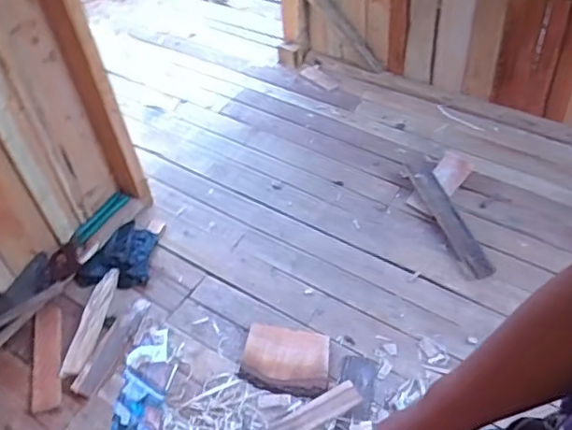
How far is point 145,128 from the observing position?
207.8 centimetres

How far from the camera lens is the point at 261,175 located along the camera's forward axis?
1.925 m

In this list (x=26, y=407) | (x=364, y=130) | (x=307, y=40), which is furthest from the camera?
(x=307, y=40)

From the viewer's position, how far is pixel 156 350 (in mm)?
1529

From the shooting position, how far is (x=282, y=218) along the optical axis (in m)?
1.772

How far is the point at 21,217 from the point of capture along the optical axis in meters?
1.556

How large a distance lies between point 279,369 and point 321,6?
4.353ft

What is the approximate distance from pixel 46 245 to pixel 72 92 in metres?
0.433

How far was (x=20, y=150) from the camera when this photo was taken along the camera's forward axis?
4.849 feet

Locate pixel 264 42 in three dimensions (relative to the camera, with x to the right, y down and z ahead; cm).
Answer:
(-8.8, -69.3, 237.9)

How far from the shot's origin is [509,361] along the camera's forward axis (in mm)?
435

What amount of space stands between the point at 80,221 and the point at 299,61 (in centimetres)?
101.0

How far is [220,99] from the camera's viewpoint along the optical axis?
217.1cm

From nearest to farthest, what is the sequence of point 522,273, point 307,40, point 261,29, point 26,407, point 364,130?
1. point 26,407
2. point 522,273
3. point 364,130
4. point 307,40
5. point 261,29

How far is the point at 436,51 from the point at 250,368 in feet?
4.035

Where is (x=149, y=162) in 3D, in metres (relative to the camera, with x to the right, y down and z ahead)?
(-0.452, -0.174, 1.952)

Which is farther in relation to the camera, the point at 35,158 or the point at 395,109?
the point at 395,109

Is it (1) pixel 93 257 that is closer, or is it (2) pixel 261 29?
(1) pixel 93 257

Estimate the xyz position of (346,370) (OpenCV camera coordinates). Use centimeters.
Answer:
(14.6, 37.7, 143.4)

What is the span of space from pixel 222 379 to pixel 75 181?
705 millimetres

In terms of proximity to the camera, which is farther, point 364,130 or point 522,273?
point 364,130

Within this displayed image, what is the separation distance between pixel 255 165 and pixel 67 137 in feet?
1.982

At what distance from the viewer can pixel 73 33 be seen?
141.6 cm
